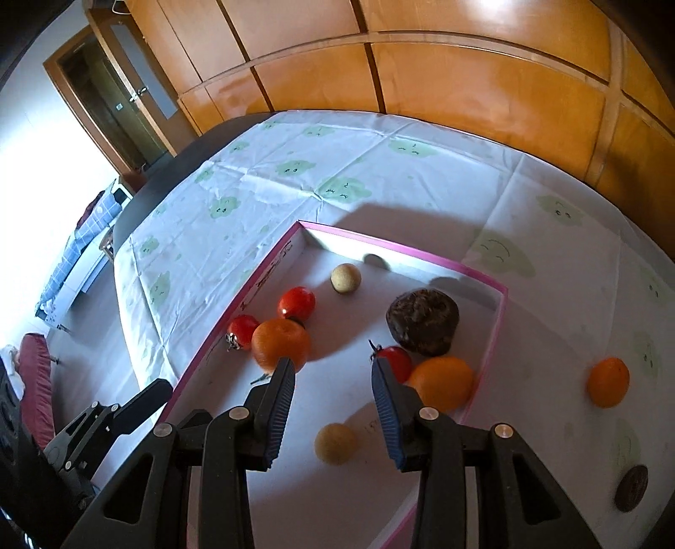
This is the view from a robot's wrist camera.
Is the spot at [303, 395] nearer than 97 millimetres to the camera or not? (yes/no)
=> No
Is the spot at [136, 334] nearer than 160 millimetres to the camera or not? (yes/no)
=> No
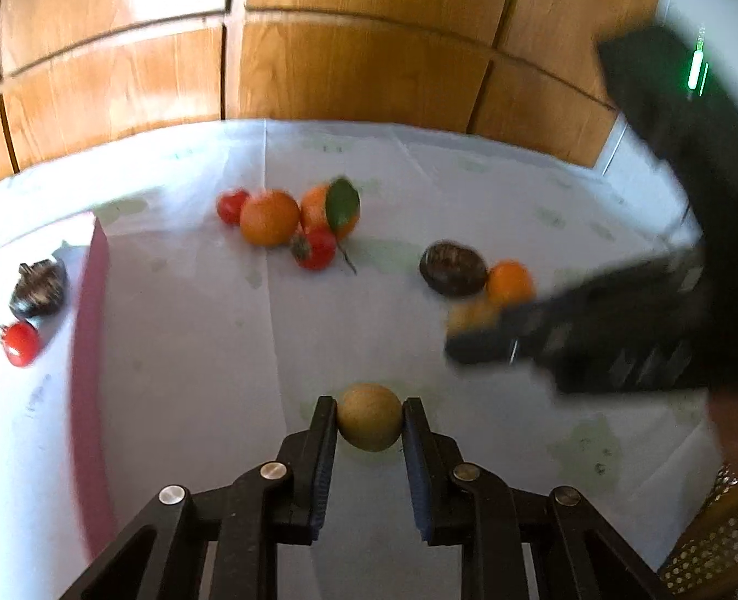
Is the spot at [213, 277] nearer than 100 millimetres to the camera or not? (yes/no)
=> No
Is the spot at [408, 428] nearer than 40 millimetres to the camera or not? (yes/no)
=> No
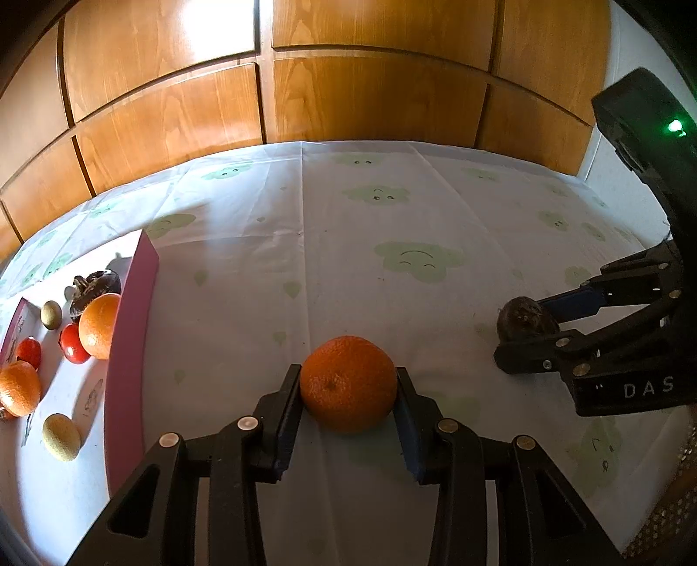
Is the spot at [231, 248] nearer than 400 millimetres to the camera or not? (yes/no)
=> Yes
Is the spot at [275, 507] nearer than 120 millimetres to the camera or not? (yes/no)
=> Yes
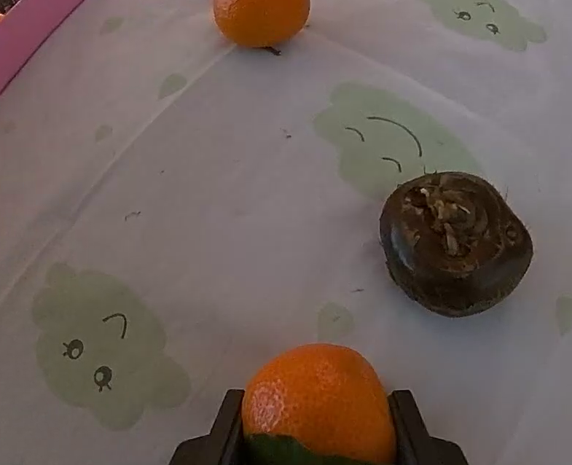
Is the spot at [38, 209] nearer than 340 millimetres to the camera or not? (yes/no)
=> Yes
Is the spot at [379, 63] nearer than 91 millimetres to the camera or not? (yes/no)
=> No
